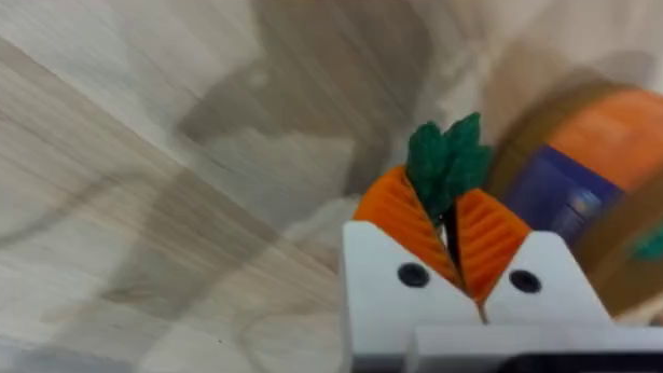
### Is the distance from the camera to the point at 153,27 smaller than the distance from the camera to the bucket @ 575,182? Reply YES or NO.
YES

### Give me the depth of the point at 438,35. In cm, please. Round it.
16 centimetres or so.

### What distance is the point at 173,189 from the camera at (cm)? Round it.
I'd say 15 centimetres.

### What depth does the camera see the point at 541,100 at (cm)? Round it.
Maybe 20 centimetres.

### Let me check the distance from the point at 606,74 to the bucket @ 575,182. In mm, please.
I'd say 77 millimetres.

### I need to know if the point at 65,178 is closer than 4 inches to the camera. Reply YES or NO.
NO

